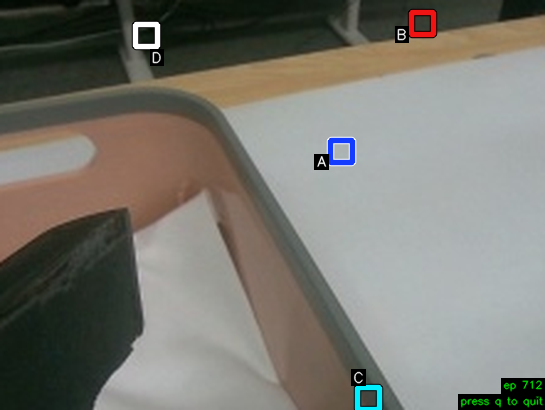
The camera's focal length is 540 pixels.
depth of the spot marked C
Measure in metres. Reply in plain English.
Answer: The spot marked C has a depth from the camera of 0.148 metres.
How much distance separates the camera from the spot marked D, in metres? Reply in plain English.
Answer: The camera is separated from the spot marked D by 1.907 metres.
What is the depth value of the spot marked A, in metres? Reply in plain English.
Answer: From the viewpoint of this photo, the spot marked A is 0.375 metres away.
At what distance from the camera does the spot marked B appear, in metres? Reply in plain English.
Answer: Judging by eye, the spot marked B is 2.055 metres from the camera.
